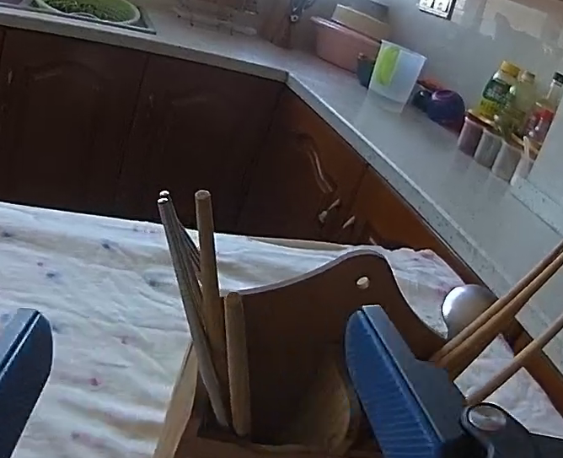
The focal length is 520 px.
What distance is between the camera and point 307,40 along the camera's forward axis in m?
1.687

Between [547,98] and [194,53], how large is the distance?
2.906 ft

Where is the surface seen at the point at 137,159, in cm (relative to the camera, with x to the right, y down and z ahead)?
(-37.0, -17.8, 130.1)

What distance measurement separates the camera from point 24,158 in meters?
1.192

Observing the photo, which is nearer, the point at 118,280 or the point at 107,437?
the point at 107,437

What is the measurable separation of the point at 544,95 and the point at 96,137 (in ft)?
3.768

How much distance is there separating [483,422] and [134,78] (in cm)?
123.4

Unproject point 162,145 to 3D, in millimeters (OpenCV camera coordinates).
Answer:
(-305, -214, 1302)

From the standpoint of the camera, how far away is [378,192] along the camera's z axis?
912 mm

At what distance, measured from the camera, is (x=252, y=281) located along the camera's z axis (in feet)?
1.718

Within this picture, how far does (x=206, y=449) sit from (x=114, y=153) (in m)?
1.165

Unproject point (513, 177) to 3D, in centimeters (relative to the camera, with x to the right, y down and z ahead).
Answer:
(50.5, -9.9, 104.3)

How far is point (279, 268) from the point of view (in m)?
0.561

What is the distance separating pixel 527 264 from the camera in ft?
2.281

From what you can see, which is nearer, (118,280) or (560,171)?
(118,280)

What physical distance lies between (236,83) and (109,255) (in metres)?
0.896

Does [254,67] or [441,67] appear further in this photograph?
[441,67]

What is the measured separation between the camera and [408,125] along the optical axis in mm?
1228

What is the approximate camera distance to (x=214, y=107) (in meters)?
1.294

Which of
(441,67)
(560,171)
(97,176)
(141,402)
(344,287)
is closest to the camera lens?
(344,287)

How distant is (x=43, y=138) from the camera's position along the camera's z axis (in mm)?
1185

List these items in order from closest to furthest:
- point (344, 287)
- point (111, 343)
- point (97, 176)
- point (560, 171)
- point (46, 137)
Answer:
point (344, 287)
point (111, 343)
point (560, 171)
point (46, 137)
point (97, 176)

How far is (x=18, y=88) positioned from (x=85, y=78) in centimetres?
16.9
